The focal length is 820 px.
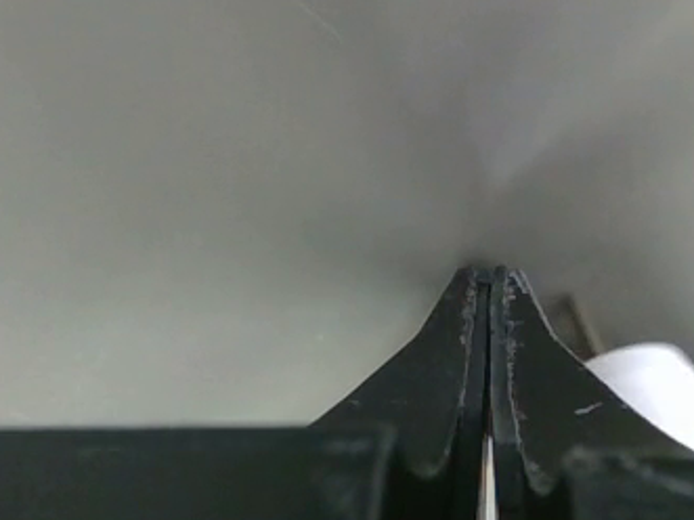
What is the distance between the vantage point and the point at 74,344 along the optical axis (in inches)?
5.53

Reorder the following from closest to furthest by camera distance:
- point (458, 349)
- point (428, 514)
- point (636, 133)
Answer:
point (428, 514) < point (458, 349) < point (636, 133)

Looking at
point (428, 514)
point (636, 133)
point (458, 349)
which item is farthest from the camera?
point (636, 133)

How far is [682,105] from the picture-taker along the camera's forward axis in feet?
0.43

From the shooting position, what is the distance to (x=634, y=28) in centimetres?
11.9

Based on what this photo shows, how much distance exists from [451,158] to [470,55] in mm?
18

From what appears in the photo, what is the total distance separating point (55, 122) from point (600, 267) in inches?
3.78

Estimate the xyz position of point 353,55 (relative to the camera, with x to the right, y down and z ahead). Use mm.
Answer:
(1, -29, 115)

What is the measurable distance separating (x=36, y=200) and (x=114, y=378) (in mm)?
38

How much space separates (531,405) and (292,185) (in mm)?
57

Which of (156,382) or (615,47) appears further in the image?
(156,382)

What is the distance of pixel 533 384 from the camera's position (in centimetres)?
9.1

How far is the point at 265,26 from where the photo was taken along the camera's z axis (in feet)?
0.36

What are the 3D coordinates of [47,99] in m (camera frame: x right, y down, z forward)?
(-0.038, -0.021, 0.112)

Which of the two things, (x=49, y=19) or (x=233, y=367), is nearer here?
(x=49, y=19)

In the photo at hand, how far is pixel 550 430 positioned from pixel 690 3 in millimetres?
76

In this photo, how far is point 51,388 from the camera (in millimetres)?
146

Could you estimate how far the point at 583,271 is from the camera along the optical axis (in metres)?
0.15

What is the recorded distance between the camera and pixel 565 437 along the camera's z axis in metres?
0.07

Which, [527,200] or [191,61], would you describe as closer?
[191,61]

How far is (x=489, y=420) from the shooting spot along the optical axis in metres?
0.09

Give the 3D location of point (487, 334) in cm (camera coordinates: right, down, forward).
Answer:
(1.9, 1.0, 11.0)

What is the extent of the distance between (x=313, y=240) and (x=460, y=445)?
6.3 centimetres
